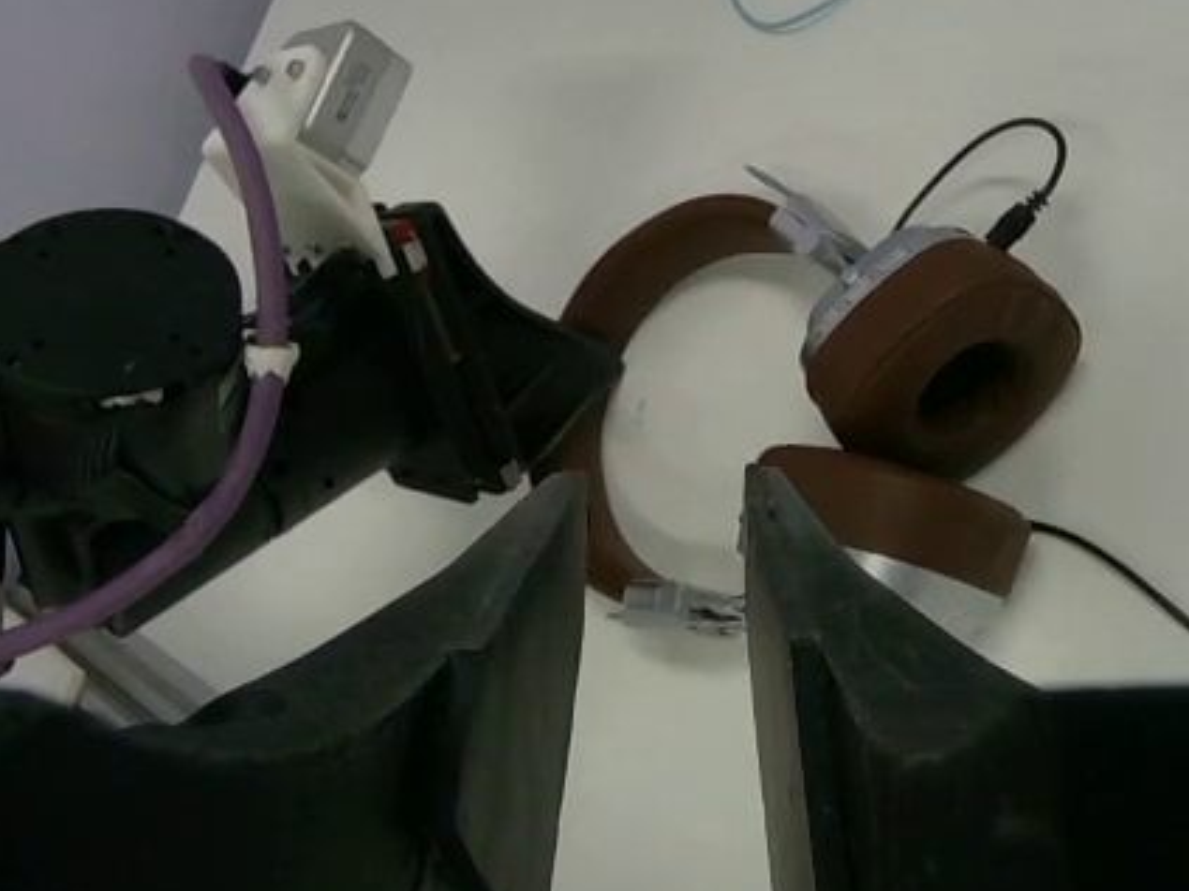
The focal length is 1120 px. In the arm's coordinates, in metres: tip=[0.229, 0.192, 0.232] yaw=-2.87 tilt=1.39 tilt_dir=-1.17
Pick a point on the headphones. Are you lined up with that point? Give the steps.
Headphones: pixel (937, 341)
Where the gripper would land if lowered straight down: (1123, 704)
Offset right in the image ≈ -0.014 m
Offset up in the image ≈ 0.087 m
Image right, in the arm's axes = (cos(yaw), sin(yaw)) = (cos(-2.87), sin(-2.87)) = (-0.963, -0.268)
Image up, in the arm's axes = (-sin(yaw), cos(yaw)) = (0.268, -0.963)
Move = offset right * image right + offset up * image up = -0.014 * (-0.963, -0.268) + 0.087 * (0.268, -0.963) = (0.037, -0.080) m
Target = tip + move = (0.229, 0.192) + (0.037, -0.080) = (0.266, 0.112) m
Distance to move = sqrt(0.037^2 + (-0.080)^2) = 0.088 m
Lined up (within 0.02 m)? 0.088 >= 0.02, so no
